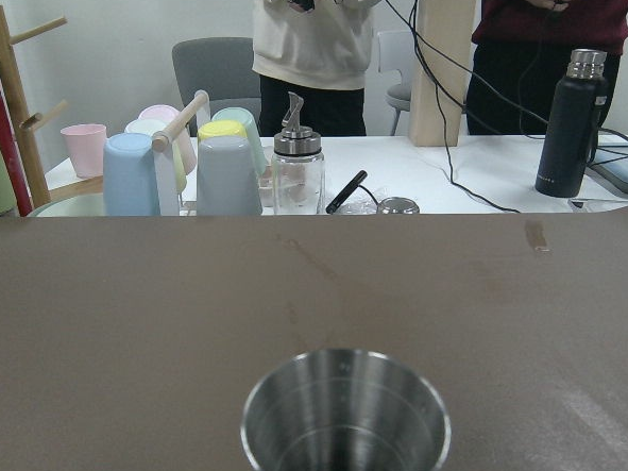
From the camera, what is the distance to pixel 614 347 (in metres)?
0.314

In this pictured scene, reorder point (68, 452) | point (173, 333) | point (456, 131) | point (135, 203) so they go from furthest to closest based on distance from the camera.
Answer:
1. point (456, 131)
2. point (135, 203)
3. point (173, 333)
4. point (68, 452)

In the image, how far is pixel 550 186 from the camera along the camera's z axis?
0.821 metres

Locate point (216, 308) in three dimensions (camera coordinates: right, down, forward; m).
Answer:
(-0.070, 0.052, 0.352)

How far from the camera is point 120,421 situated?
0.851 feet

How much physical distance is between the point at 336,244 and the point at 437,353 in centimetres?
16.0

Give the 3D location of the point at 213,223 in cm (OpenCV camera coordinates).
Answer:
(-9.8, -1.1, 48.0)

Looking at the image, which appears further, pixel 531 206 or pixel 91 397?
pixel 531 206

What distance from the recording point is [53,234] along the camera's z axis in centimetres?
45.7

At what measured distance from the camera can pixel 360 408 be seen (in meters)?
0.174

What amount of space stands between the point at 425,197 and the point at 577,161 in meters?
0.243

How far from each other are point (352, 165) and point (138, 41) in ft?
5.207

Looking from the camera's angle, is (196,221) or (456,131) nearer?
(196,221)

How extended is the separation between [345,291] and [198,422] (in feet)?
0.501

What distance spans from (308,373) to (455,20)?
97.0 centimetres

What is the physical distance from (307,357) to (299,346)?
0.150 metres

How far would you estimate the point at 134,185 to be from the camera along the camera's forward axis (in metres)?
0.520

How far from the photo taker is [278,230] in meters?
0.466

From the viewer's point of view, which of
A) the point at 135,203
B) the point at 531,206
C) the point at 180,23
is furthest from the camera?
the point at 180,23

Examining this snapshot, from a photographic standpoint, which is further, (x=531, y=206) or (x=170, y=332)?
(x=531, y=206)

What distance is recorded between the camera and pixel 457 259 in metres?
0.416

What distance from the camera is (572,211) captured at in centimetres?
72.5

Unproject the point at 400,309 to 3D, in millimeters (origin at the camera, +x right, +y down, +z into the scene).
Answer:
(61, 53, 351)
